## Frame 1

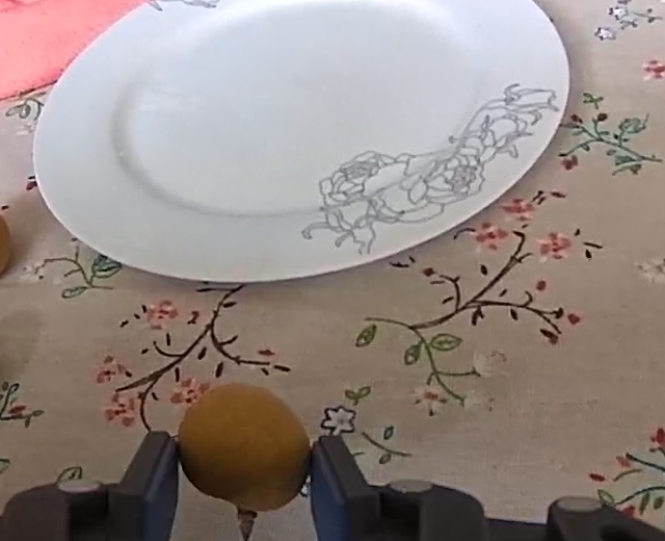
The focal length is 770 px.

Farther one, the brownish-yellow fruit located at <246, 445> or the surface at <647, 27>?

The surface at <647, 27>, it's more distant.

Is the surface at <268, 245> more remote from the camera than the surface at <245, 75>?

nope

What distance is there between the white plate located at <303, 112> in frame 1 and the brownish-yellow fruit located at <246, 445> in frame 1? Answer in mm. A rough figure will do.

I'd say 181 mm.

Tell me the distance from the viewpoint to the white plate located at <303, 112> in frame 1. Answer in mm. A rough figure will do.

292 mm or so.

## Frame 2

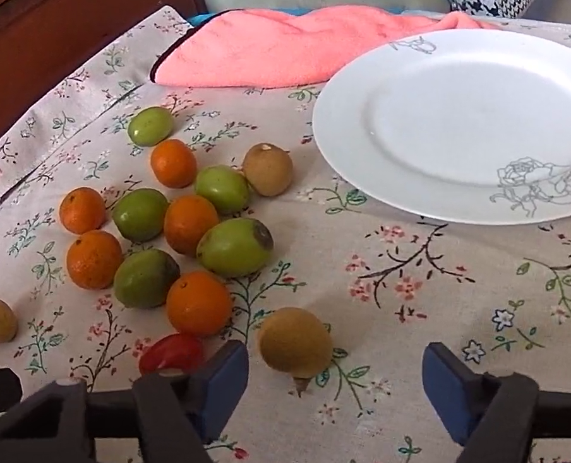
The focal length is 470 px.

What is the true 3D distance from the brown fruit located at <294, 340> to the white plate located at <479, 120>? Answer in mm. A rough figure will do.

That's roughly 183 mm.

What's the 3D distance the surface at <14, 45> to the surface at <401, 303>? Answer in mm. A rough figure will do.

I'd say 435 mm.

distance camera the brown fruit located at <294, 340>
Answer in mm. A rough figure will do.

Approximately 177 mm.

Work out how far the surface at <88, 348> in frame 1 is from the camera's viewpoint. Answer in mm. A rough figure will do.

Close to 234 mm.

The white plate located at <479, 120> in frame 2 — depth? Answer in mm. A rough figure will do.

Around 266 mm.

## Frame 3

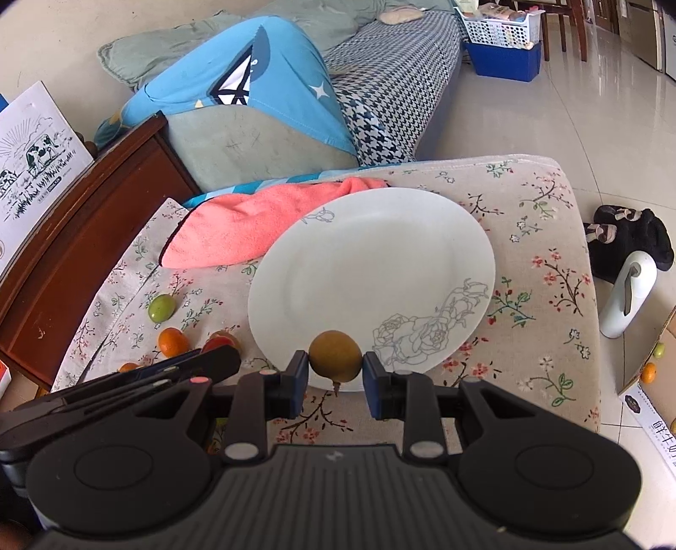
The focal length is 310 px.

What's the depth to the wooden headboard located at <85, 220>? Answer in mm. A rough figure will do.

I'd say 364 mm.

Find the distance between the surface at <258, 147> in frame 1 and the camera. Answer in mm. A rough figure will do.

The surface at <258, 147> in frame 1 sits about 282 mm away.

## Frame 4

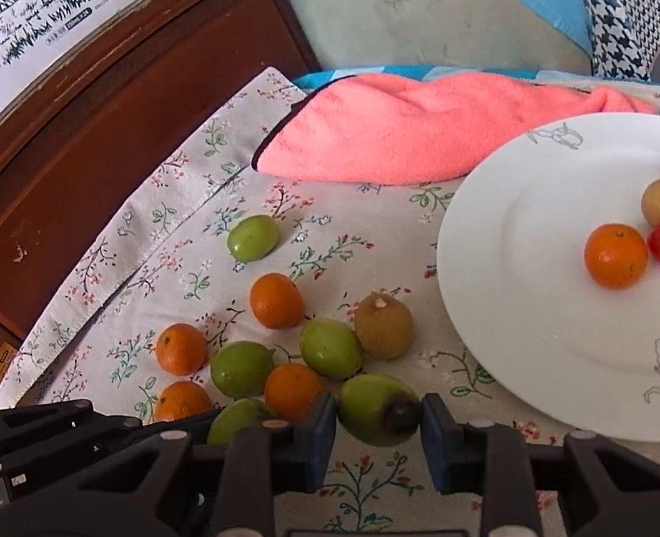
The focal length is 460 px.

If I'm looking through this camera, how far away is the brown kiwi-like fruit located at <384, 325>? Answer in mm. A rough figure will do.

The depth is 210 mm.

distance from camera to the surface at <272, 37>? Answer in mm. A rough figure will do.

485 mm, roughly.

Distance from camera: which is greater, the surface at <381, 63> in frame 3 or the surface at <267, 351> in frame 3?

I think the surface at <381, 63> in frame 3.

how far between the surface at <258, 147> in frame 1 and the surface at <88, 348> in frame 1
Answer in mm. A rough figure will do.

Approximately 98 mm.

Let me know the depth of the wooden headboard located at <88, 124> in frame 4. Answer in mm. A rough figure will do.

It's 373 mm away.

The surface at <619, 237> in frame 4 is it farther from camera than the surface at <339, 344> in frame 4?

nope

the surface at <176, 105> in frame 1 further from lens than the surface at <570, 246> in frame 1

yep

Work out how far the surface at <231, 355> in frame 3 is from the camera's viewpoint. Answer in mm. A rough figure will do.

That's 142 mm.

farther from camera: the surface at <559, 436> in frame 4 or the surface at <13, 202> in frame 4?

It's the surface at <13, 202> in frame 4.

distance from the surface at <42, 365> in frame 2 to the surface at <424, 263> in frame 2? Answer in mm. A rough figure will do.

Straight line: 212 mm.

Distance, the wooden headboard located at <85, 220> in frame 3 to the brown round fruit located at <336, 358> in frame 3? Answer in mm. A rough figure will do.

It's about 463 mm.

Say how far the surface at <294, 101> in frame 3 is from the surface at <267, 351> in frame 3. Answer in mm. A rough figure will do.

Roughly 307 mm.

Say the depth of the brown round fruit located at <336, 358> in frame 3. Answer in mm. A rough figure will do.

Looks like 138 mm.

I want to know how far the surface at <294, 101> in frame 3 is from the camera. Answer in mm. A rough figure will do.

I'd estimate 350 mm.

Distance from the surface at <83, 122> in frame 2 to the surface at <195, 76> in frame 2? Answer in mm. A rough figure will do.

Close to 135 mm.

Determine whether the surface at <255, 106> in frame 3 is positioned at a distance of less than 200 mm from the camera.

nope

